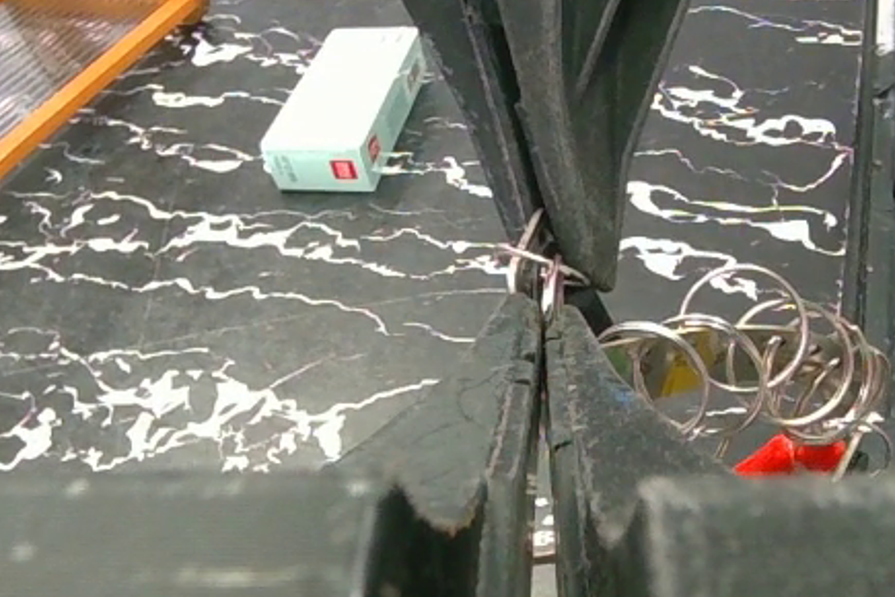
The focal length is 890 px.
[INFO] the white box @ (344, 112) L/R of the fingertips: left
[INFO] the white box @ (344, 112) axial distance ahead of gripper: 26.2 cm
